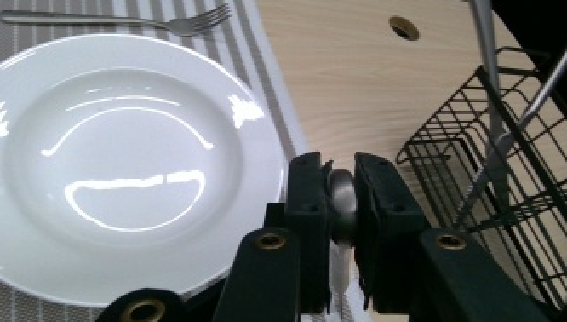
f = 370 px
Give the 3D distance separating the knife handle located at (339,210) and the surface at (135,133). In centimetres, please. -> Straight line: 24.8 cm.
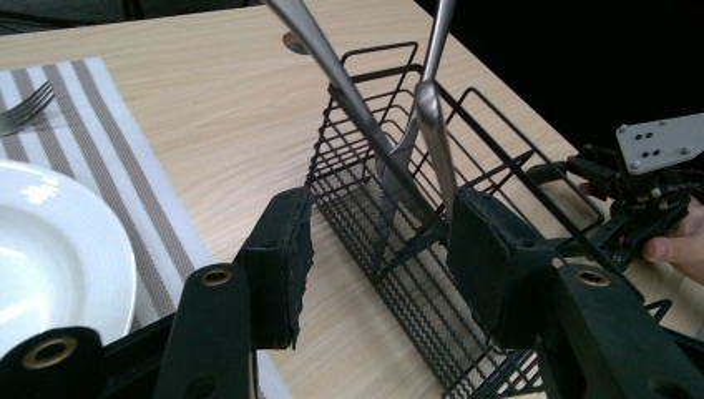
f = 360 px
Give the 3D distance separating the surface at (425,381) and the surface at (381,326). In centimetres, please. -> Straight line: 5.0 cm.
